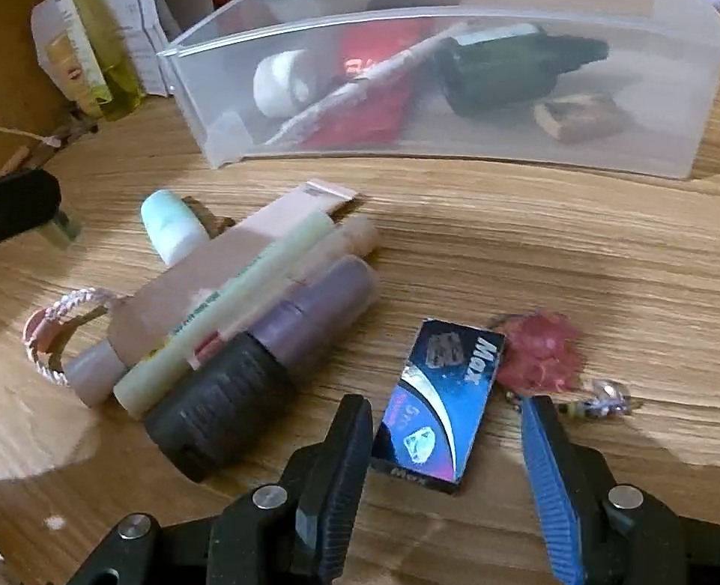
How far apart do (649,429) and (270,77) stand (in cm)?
20.6

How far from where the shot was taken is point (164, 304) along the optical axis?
173 millimetres

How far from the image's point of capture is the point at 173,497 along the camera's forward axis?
13.5 cm

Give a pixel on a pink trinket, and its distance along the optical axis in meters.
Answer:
[542, 350], 0.133 meters

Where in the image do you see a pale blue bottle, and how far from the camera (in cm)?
[171, 222], 20.6 cm

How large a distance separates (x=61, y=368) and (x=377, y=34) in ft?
0.668

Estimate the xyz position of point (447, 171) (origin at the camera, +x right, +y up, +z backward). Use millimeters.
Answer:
(38, 55, -201)

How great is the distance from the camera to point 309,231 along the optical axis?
18.1 centimetres

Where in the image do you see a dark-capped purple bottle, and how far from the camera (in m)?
(272, 376), 0.132 m

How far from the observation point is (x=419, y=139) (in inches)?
8.00

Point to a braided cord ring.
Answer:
(51, 335)

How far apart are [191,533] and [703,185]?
0.223m

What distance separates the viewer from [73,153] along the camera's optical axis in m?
0.364

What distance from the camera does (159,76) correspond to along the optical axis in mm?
348

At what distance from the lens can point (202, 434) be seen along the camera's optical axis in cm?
11.9

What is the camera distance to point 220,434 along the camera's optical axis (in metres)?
0.121

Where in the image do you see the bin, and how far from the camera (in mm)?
[452, 151], 203 mm

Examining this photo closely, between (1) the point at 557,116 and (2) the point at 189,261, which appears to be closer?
(1) the point at 557,116

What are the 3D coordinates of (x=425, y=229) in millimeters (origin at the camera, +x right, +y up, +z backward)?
(26, 25, -182)

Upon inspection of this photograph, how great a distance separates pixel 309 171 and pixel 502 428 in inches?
6.28

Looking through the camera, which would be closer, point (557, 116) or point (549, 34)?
point (549, 34)

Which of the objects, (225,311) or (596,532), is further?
(225,311)
